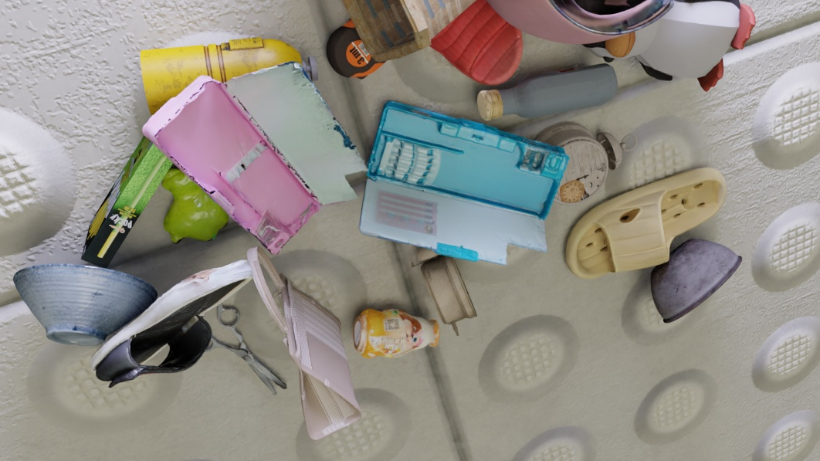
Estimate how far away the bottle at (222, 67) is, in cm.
71.6
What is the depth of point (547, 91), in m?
0.822
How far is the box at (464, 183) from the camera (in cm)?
83.2
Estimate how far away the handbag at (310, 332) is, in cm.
80.2
